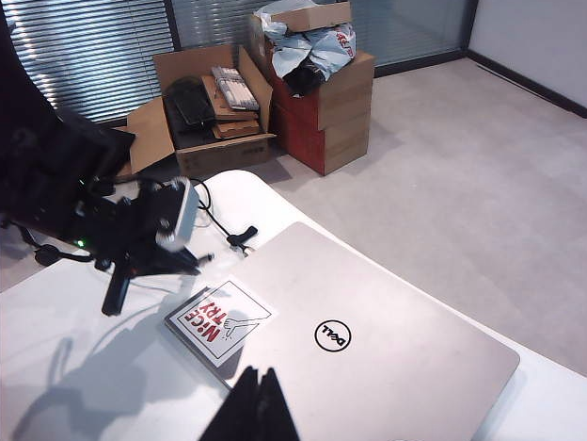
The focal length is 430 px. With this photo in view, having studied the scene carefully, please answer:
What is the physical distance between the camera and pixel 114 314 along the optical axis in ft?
1.429

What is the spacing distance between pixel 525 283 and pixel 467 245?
22.2 centimetres

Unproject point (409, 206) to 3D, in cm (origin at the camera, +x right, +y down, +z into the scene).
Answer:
(46.1, -5.4, 168.7)

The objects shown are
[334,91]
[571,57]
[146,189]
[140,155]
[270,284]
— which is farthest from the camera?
[571,57]

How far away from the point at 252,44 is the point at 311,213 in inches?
37.13

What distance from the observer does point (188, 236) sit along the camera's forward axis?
408 mm

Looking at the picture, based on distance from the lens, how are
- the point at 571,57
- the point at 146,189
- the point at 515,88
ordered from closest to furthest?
the point at 146,189 → the point at 571,57 → the point at 515,88

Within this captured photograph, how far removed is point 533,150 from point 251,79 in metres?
1.342

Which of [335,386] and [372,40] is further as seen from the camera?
[372,40]

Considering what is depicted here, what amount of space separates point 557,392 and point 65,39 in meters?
2.174

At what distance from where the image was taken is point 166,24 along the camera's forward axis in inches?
80.58

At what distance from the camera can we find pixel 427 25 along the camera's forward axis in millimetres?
2548

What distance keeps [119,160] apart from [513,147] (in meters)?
1.766

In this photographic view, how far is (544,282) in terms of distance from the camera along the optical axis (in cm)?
137.4

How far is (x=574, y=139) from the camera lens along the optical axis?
6.519ft

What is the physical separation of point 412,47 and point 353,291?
2468mm

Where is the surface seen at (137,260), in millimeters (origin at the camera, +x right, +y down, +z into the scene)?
(-158, 41, 440)

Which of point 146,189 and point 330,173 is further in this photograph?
point 330,173

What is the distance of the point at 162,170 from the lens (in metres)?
1.910

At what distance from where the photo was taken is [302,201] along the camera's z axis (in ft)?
5.721

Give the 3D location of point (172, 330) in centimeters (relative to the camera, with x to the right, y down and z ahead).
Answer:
(-13.7, 12.5, 49.1)

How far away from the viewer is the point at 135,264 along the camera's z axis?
1.446 feet

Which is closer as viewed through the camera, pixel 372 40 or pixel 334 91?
pixel 334 91
